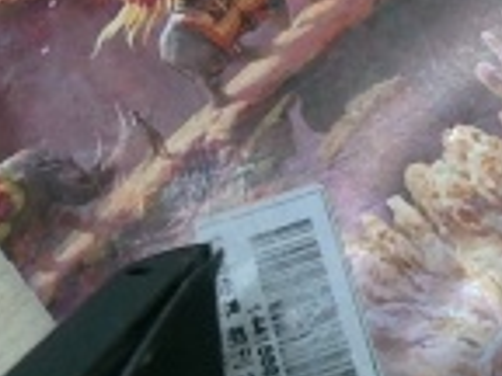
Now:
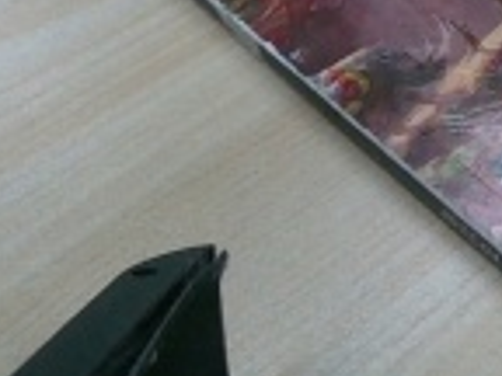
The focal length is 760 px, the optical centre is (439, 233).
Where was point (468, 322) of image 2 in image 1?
out of view
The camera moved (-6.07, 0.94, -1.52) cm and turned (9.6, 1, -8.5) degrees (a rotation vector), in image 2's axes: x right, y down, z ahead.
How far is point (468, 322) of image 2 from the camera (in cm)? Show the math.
Match in image 1: out of view, so can't triangulate
Depth by eye: about 12.6 cm
